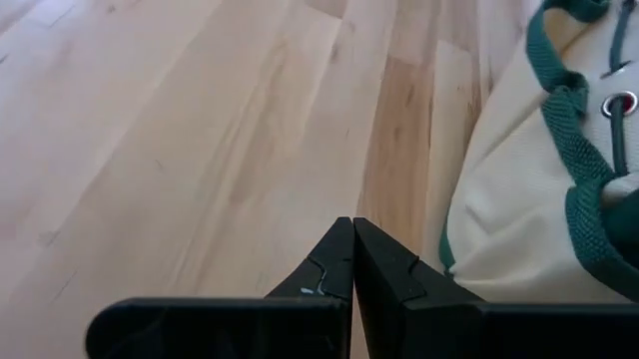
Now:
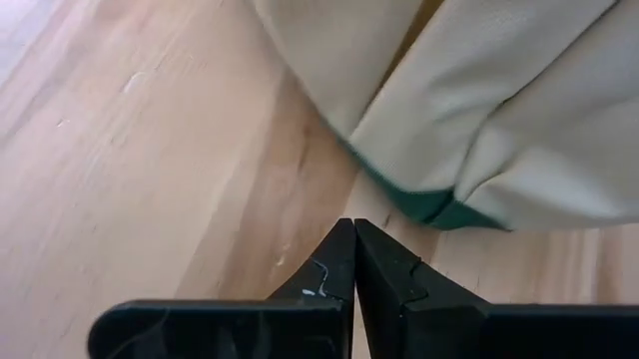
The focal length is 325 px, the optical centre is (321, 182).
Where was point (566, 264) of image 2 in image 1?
hidden
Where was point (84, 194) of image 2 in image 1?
hidden
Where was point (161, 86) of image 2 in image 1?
[284, 233]
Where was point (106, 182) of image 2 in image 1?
hidden
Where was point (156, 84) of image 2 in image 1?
[281, 232]
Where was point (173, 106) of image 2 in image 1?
[294, 246]
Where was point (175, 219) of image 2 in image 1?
hidden
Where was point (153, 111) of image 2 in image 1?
[283, 252]
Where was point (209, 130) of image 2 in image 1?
hidden
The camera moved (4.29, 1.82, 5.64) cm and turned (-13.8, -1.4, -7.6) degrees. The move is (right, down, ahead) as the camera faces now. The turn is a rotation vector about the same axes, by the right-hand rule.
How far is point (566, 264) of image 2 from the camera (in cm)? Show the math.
Same point in image 1: hidden, so can't triangulate
Depth ≈ 15.8 cm
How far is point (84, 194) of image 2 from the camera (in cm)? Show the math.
Same point in image 1: hidden, so can't triangulate
Depth ≈ 10.4 cm
